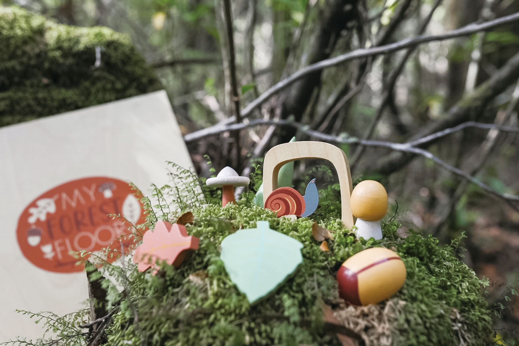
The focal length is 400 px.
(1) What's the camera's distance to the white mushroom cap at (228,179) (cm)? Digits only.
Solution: 32.8
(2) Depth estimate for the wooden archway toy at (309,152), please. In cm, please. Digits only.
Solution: 33.3
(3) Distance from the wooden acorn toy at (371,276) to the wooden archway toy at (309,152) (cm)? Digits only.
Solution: 11.5
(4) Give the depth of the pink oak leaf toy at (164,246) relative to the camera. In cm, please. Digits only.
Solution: 28.4
